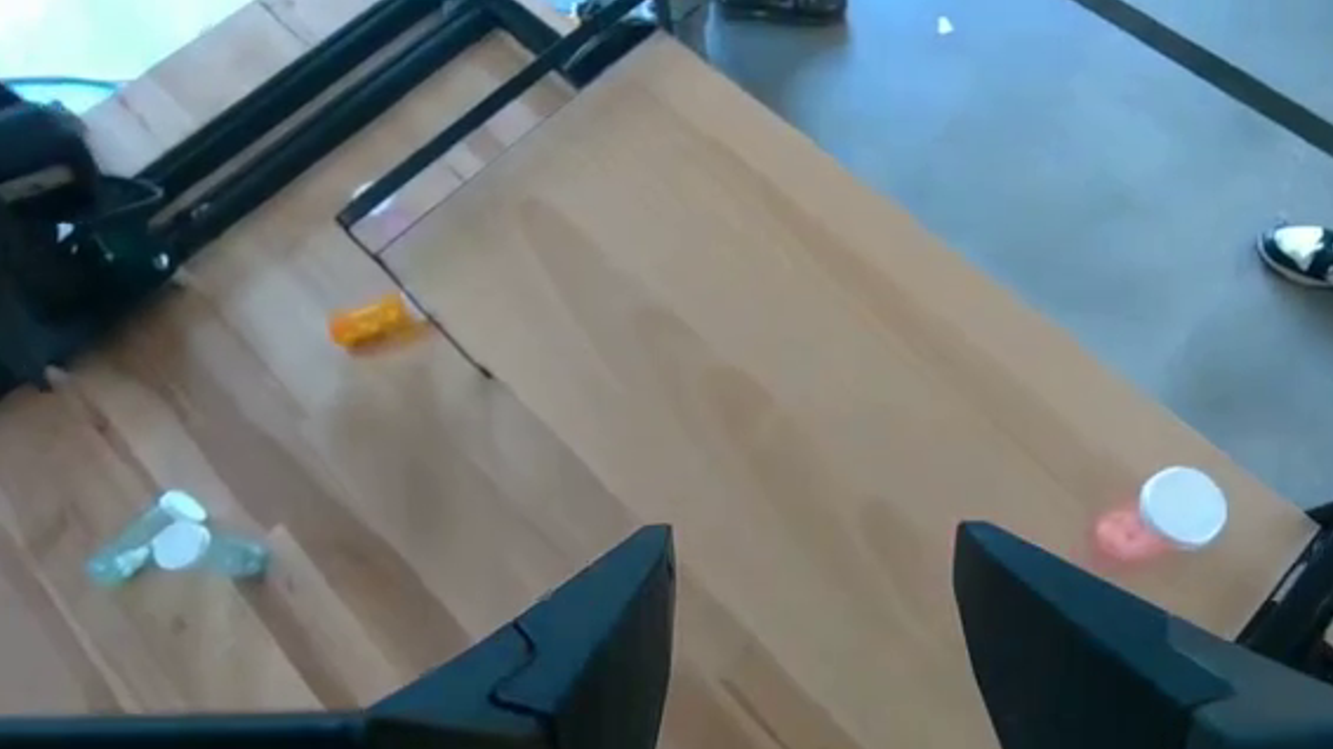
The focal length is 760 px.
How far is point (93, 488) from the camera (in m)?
0.49
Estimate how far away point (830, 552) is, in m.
0.32
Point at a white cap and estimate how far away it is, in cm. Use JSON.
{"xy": [1181, 500], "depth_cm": 25.7}
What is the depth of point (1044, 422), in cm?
33.3
